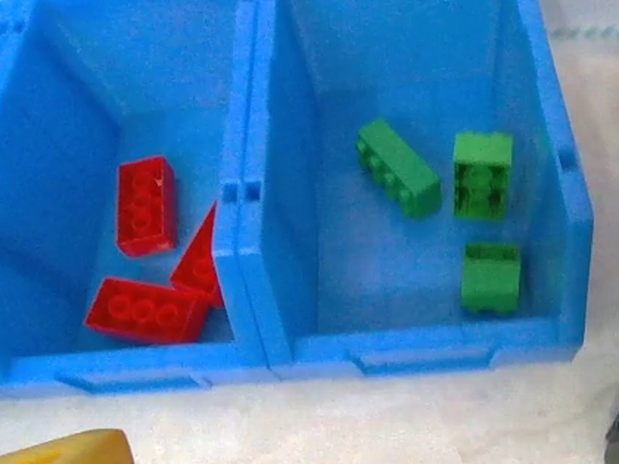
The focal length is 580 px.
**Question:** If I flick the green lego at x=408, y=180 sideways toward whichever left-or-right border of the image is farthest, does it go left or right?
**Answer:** left

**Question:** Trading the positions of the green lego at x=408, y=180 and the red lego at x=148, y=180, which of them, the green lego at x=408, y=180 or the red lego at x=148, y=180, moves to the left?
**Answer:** the green lego

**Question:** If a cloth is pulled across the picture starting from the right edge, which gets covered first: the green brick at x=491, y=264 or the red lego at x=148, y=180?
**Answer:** the green brick

